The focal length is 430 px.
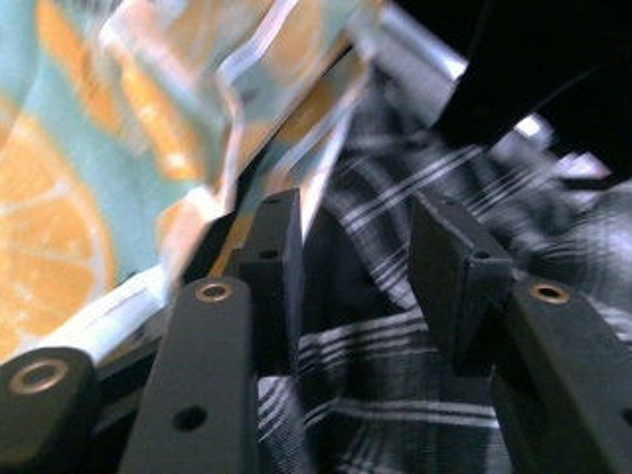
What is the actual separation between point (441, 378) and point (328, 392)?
0.071 metres

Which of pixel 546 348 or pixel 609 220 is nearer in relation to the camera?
pixel 546 348

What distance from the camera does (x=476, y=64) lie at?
1.252 ft

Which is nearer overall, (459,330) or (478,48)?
(459,330)

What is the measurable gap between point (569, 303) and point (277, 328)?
0.175 feet

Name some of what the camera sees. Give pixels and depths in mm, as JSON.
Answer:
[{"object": "plaid sleeve", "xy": [403, 394], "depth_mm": 168}]

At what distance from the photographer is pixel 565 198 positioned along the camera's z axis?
0.871 ft

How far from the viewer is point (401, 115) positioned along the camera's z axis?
33.7cm

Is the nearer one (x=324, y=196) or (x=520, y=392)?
(x=520, y=392)

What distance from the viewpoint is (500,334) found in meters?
0.081

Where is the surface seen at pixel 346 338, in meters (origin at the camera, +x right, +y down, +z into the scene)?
(0.015, 0.051, 0.213)

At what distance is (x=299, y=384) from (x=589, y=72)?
33.7 cm

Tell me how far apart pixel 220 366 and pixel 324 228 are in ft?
0.553

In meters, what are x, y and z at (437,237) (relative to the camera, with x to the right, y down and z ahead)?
(0.027, 0.000, 0.096)

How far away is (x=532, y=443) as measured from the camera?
0.218ft

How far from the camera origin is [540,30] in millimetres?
337

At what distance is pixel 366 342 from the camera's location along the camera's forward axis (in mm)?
201

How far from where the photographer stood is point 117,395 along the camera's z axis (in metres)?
0.069
